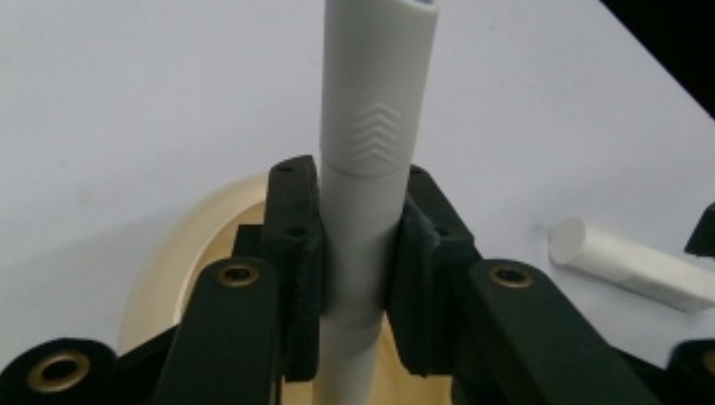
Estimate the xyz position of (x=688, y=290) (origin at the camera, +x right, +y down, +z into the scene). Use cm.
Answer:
(16.9, 4.5, 27.4)

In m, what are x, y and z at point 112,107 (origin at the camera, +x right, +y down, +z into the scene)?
(-0.118, -0.045, 0.229)

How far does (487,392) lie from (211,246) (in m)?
0.07

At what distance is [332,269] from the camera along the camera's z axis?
0.09 m

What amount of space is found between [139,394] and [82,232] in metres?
0.16

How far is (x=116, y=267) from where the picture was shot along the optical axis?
0.20 meters

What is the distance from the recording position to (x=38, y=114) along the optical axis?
0.704 feet

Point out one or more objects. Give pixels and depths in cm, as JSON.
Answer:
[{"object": "short white cylinder", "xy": [637, 262], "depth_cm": 26.9}, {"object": "white pen", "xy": [364, 186], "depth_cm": 8.3}]

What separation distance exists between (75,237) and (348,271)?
15.6 cm

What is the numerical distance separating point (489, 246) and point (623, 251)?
66mm

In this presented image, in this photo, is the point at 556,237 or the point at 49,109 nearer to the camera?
the point at 49,109

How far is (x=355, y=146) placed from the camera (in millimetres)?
79

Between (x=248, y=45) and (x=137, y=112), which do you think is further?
(x=248, y=45)

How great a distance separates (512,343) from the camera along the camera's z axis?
63mm

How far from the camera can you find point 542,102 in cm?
33.8

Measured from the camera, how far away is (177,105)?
243 mm

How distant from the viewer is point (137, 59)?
247mm

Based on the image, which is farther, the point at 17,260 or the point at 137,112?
the point at 137,112
